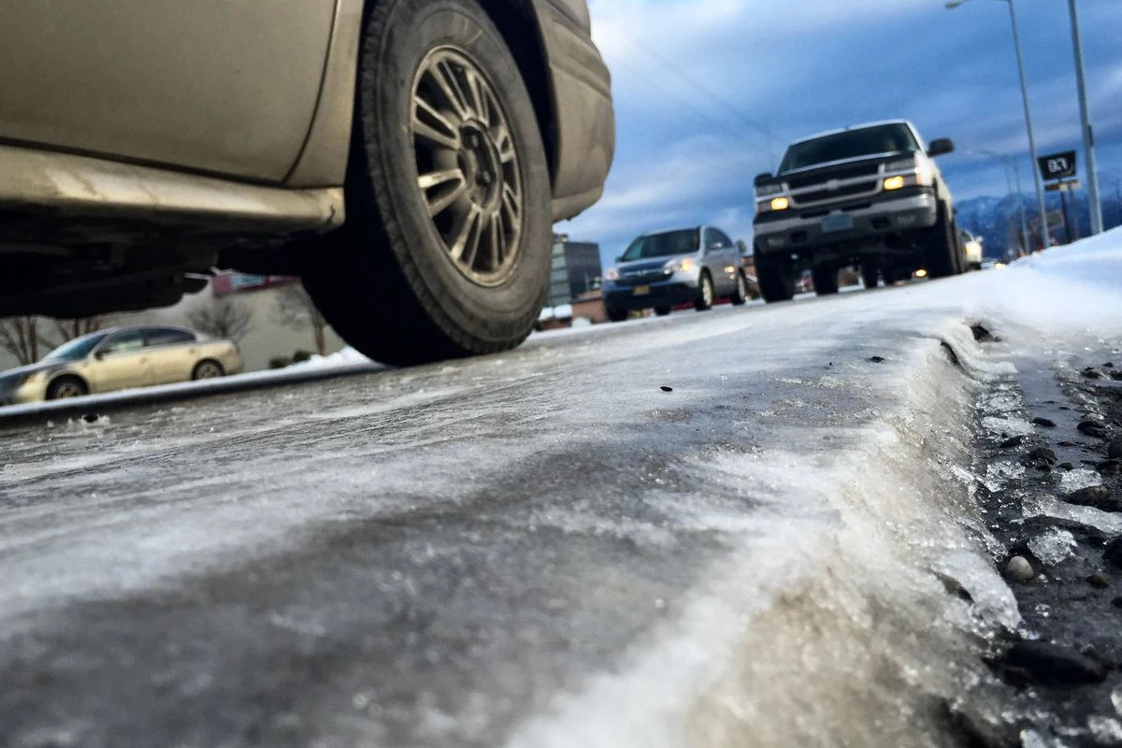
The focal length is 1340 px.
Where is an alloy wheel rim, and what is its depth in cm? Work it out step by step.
Pixel: (467, 166)
Edge pixels: (441, 47), (493, 285)
Span in the image = √((493 - 441)² + (285 - 47)²) = 244 px
Physical span ≈ 43.0 cm
Distance = focal length × physical span / span in the image = 1340 × 43.0 / 244 = 236.1 cm
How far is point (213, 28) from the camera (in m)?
1.98
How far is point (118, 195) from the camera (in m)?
1.97
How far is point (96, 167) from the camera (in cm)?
196.1
